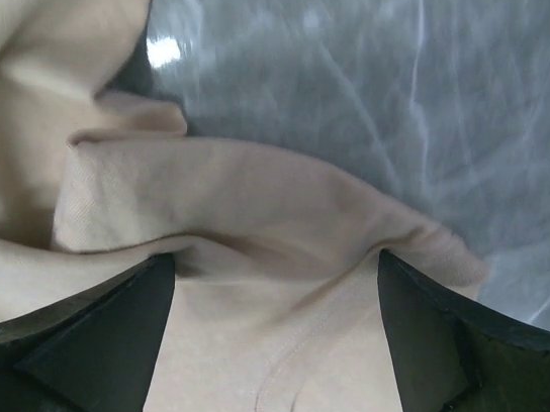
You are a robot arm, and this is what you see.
Query: Please report the distance between the lens and pixel (268,46). I need it in centimetres. Digits only.
Result: 11.8
Query: What distance separates pixel (364,99) from the camera in centimetres? Digits only.
Result: 12.3
Query: What's the length of the vector from pixel (17,337) to pixel (54,137) in centimetres? Digits only.
Result: 8.7
